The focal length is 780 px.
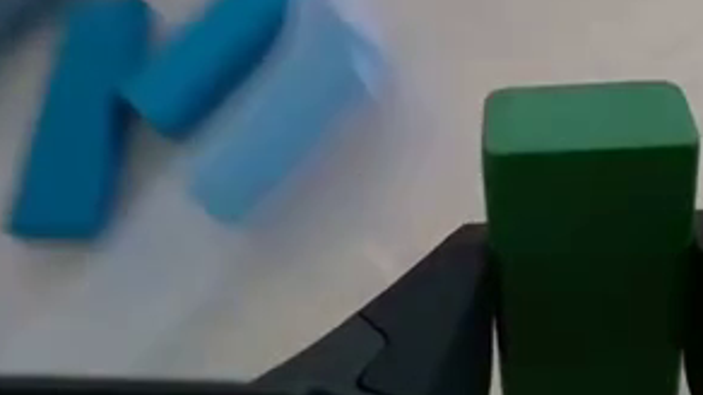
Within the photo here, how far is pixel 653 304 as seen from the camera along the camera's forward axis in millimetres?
91

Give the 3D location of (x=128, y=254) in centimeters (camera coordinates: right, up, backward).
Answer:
(-7.0, -1.7, -27.0)

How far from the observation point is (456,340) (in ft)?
0.230

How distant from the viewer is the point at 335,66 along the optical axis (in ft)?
0.821

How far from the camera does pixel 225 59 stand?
270mm

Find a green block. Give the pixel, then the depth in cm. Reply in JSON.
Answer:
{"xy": [588, 196], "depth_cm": 8.5}

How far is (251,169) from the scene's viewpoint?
0.262 m

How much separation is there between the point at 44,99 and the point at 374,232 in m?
0.125

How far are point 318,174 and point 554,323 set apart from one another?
0.558 ft

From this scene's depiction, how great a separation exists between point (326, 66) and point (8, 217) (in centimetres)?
11.7

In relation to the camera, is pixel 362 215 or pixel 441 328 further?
pixel 362 215

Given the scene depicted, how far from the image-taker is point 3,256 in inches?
11.27

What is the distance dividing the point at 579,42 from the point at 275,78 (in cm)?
9.8

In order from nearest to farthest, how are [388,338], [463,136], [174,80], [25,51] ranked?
1. [388,338]
2. [463,136]
3. [174,80]
4. [25,51]

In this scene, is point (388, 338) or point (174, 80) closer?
point (388, 338)

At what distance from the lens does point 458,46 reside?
0.257 meters

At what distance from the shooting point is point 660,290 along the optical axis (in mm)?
90

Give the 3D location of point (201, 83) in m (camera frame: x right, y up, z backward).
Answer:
(-0.049, 0.039, -0.269)
